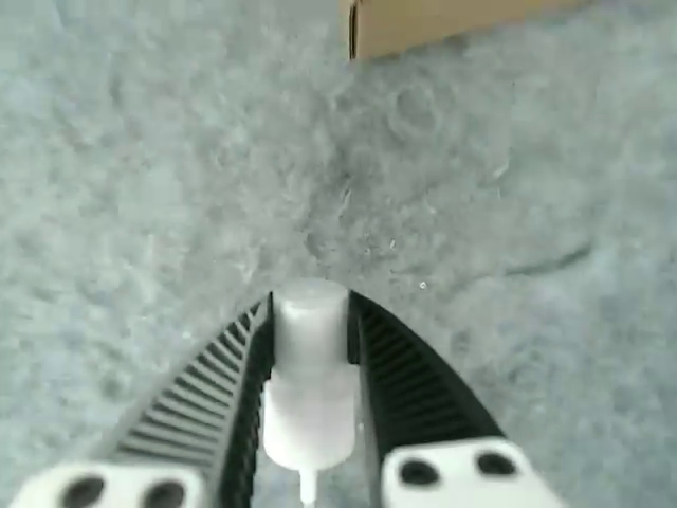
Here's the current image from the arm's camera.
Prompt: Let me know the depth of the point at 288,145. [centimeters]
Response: 20.1

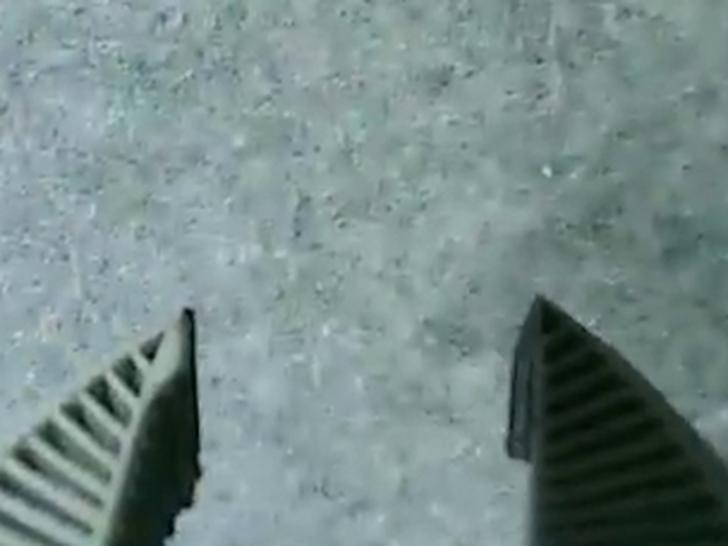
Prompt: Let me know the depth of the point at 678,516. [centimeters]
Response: 9.6

